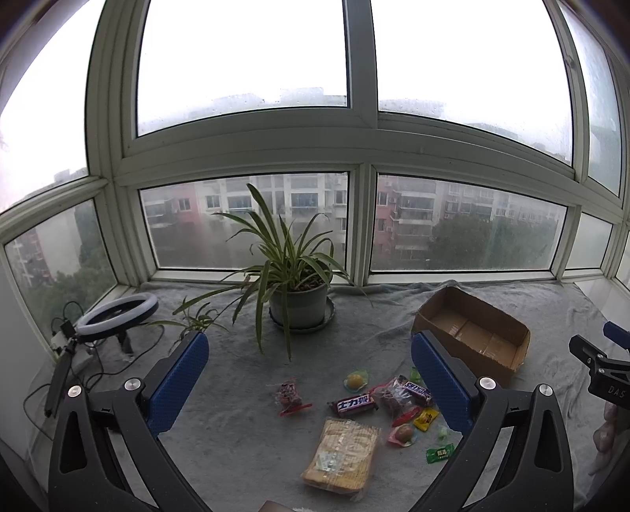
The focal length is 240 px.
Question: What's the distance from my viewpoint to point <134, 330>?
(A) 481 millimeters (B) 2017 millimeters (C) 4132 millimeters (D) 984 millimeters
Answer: (A) 481 millimeters

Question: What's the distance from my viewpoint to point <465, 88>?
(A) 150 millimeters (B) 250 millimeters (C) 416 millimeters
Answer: (C) 416 millimeters

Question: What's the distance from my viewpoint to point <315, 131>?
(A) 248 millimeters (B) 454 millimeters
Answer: (B) 454 millimeters

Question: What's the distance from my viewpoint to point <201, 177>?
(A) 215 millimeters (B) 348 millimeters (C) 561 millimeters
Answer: (C) 561 millimeters

